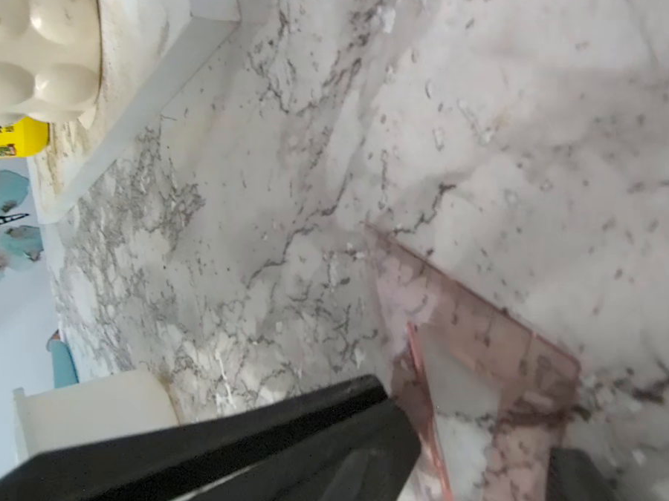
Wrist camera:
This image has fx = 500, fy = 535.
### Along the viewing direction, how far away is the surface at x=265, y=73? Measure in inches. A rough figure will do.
7 inches

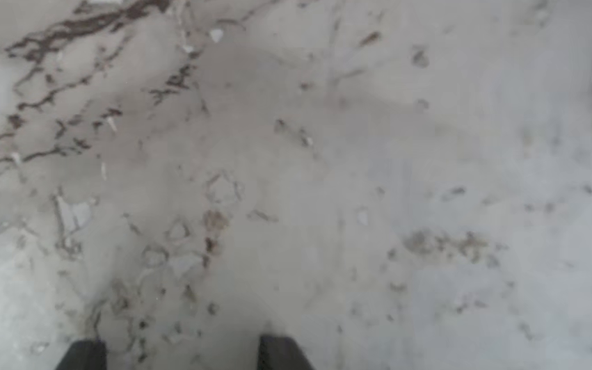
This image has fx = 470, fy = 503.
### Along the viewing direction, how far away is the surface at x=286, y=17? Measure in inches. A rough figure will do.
3 inches

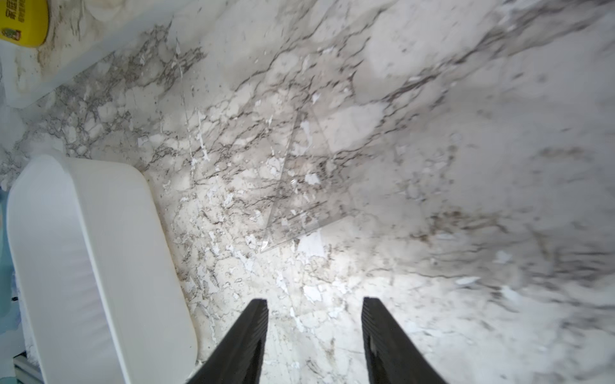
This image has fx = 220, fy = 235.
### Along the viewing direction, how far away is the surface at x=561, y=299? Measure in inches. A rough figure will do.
4 inches

